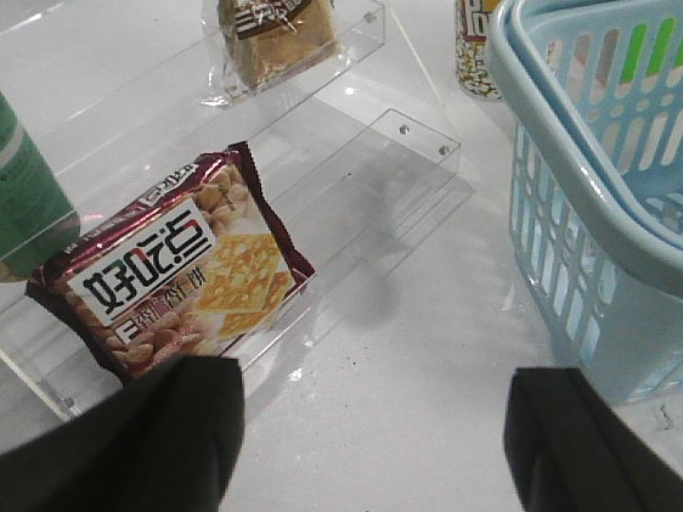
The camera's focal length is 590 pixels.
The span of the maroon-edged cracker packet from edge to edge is 14 cm.
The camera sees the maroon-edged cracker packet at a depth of 36 cm.
